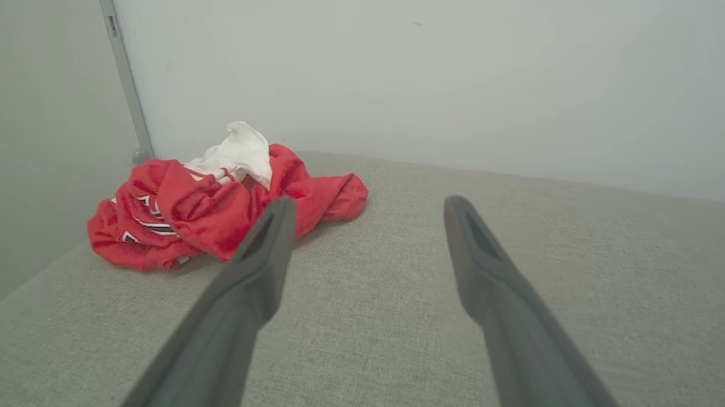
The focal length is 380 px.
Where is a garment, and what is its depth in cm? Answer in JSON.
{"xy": [175, 215], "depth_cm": 28.3}
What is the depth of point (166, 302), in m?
0.28
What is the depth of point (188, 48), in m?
0.73
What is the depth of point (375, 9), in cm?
61.4
